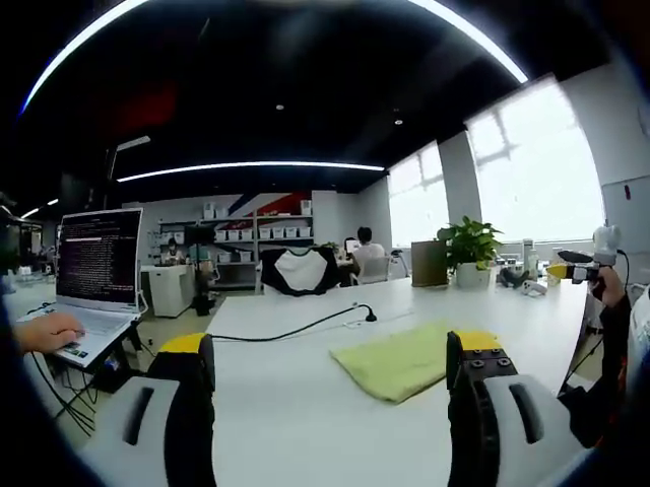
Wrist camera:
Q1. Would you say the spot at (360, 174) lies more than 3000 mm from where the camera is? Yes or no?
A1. yes

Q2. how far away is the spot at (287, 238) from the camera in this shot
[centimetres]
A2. approx. 518.7 cm

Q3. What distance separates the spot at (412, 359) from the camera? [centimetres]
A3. approx. 37.4 cm

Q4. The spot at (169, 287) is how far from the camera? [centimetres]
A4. approx. 242.6 cm

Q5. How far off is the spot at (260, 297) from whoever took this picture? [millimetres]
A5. approx. 1049 mm

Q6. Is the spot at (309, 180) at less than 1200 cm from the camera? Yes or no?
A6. yes

